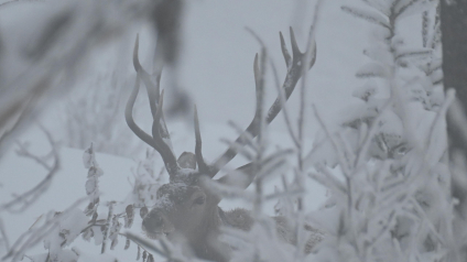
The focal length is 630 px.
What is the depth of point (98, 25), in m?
1.044
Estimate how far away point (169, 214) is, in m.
2.668
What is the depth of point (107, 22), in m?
1.050
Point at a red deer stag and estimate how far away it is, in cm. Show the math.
Location: (193, 173)
Edge pixels: (191, 250), (281, 34)
Apparent span = √((281 − 191)² + (250 − 34)²) = 234 px
Real span ≈ 100.0 cm
Depth = focal length × real span / apparent span = 630 × 100.0 / 234 = 269.2 cm
